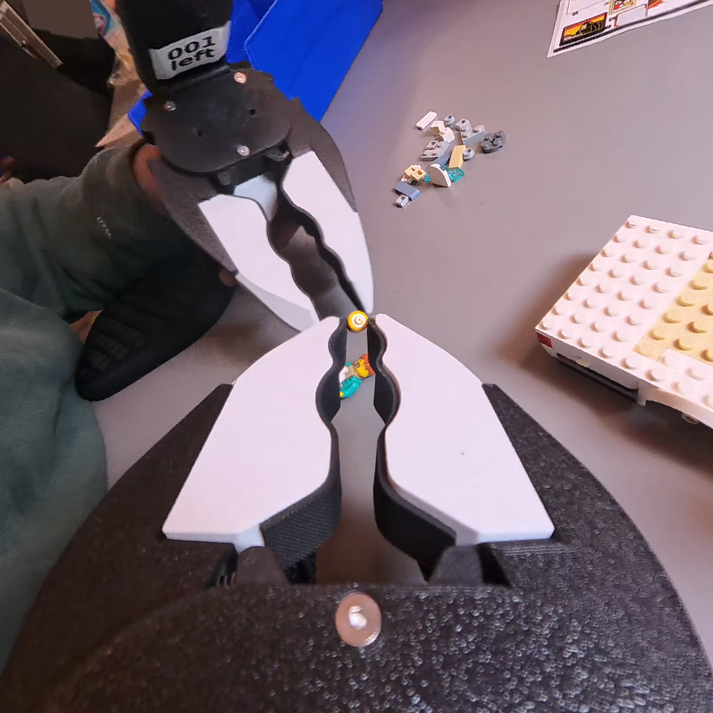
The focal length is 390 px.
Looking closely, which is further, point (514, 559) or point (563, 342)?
point (563, 342)

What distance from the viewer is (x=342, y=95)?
0.421m

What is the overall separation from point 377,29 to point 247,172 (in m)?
0.404

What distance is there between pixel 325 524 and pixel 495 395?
48mm

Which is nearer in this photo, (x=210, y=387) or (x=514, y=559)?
(x=514, y=559)

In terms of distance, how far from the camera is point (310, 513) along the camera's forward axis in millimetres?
70

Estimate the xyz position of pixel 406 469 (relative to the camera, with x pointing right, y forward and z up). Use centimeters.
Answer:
(0.9, 7.5, -2.1)

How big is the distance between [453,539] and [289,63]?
439 millimetres

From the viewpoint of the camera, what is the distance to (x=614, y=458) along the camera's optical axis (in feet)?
0.473

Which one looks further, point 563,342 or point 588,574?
point 563,342

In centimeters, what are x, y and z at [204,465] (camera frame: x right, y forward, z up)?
(-2.9, 7.5, -2.1)

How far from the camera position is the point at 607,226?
0.624 feet

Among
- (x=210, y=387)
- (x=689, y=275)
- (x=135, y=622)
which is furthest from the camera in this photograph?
(x=210, y=387)

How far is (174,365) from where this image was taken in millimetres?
324

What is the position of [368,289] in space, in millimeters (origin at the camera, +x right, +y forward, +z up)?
(6, 208, 36)

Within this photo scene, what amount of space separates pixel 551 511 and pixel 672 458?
0.337 ft

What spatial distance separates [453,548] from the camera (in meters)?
0.062

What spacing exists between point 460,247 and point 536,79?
153mm

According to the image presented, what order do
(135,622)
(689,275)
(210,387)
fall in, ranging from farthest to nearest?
1. (210,387)
2. (689,275)
3. (135,622)

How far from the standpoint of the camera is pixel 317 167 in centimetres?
20.9

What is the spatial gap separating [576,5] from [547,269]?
0.251 metres

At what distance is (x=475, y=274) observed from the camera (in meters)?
0.216

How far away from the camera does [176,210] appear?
192 millimetres
